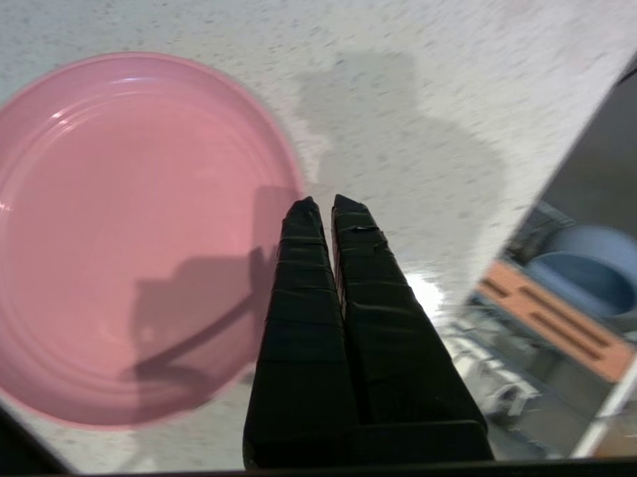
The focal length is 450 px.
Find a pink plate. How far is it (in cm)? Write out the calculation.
Location: (110, 234)
Opposite edges: (62, 420), (161, 56)
Apparent size = √((161 − 62)² + (420 − 56)²) = 377 px
True size ≈ 21.0 cm
Depth = focal length × true size / apparent size = 450 × 21.0 / 377 = 25.1 cm
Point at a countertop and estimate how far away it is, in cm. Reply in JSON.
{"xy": [436, 63], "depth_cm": 27.6}
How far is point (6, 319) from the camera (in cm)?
24.9
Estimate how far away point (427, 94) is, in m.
0.272
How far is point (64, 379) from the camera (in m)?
0.243
